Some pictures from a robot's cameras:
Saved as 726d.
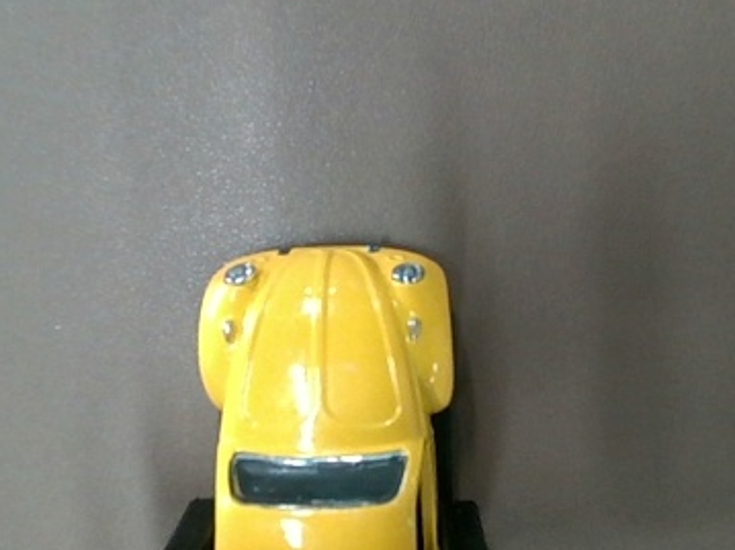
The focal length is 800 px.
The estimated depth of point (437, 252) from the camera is 15.9 cm.
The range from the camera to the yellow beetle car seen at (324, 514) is 12.8 cm.
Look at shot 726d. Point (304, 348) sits 13.4 cm from the camera.
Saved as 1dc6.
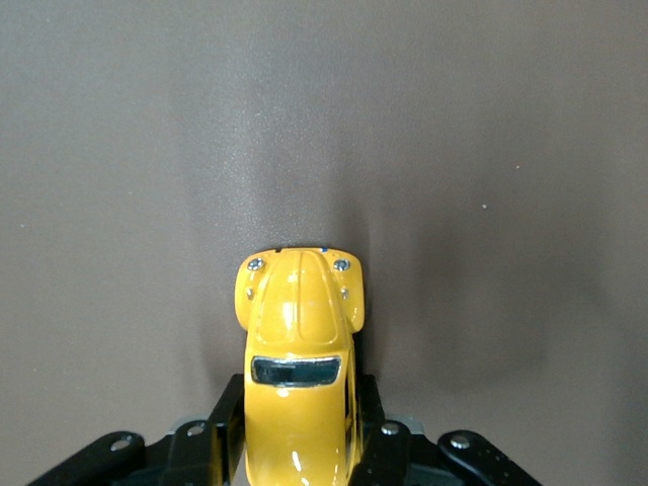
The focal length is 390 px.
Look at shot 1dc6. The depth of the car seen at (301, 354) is 12.7 cm.
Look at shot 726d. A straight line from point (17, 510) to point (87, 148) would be 7.9 cm long.
